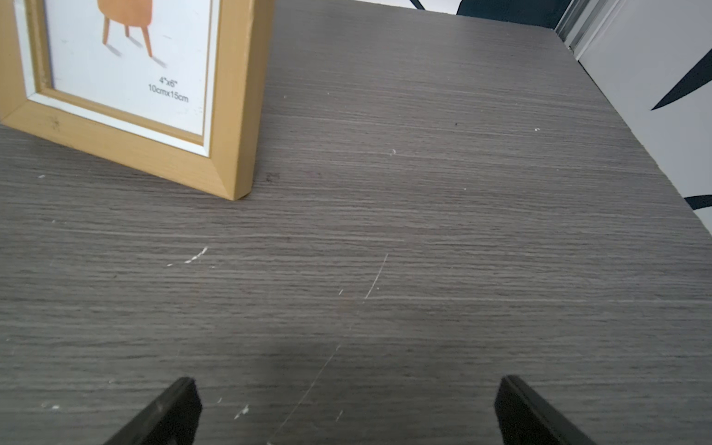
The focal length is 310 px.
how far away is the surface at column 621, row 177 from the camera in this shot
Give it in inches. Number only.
9.6
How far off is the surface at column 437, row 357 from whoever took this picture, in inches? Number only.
5.8
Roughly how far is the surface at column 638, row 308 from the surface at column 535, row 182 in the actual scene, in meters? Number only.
0.092
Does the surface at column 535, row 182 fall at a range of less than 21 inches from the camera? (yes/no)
Yes
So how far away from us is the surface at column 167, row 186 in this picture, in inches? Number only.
7.1
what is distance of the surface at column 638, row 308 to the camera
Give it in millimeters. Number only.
178
